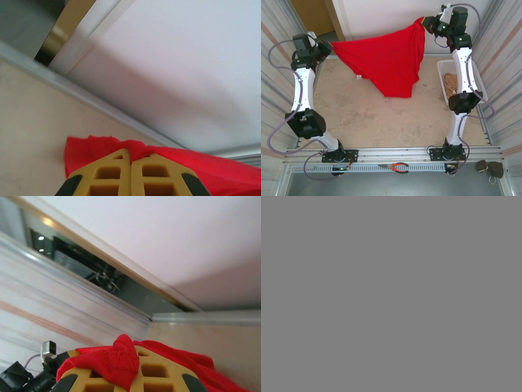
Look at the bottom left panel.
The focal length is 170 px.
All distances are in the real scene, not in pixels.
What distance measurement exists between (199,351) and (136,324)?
425mm

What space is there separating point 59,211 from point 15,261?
13.90 inches

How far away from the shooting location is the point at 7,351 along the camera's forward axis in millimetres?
668

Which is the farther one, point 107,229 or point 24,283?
point 24,283

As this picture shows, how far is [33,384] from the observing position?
46.7 cm

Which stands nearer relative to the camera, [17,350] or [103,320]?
[17,350]

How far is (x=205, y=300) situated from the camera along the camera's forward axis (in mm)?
689

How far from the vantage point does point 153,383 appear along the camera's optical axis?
0.193ft

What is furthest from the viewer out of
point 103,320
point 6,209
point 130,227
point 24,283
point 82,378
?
point 6,209

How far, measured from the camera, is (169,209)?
1.185ft

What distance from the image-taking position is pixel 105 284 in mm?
4023

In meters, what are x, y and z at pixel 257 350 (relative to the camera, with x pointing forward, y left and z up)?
(0.445, -0.341, -0.151)

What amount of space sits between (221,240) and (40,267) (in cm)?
72.2

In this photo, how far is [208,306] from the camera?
73.3 centimetres

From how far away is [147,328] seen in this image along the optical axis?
97.9cm

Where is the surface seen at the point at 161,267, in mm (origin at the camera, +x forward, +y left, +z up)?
(594, -110, 93)

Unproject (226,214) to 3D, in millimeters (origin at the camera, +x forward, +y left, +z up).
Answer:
(324, -186, 154)

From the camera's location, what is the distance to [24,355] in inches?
27.29

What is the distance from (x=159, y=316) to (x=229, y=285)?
0.43m

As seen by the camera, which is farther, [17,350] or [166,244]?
[17,350]

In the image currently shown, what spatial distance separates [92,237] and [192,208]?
356mm

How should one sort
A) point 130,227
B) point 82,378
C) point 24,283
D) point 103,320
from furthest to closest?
point 103,320 > point 24,283 > point 130,227 > point 82,378

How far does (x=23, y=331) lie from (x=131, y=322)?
1.702 feet
